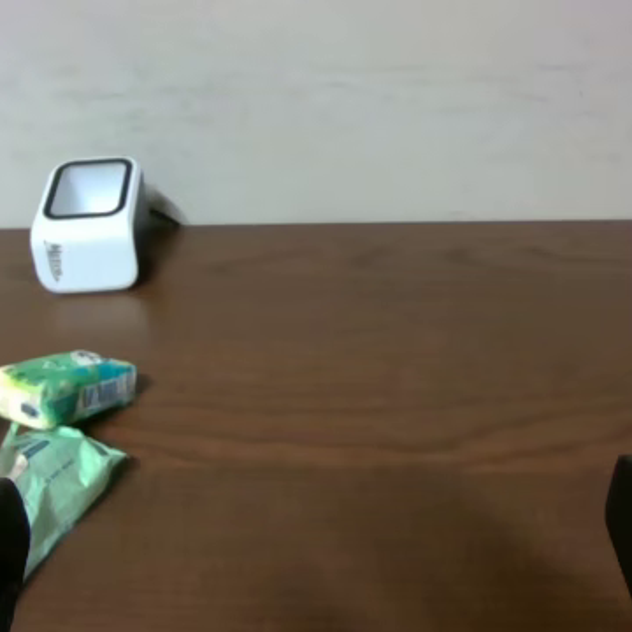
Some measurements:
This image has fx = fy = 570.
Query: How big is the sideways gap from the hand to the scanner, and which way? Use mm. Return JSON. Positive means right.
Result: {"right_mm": -182}
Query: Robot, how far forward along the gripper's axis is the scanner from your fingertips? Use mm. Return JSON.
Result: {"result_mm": 385}
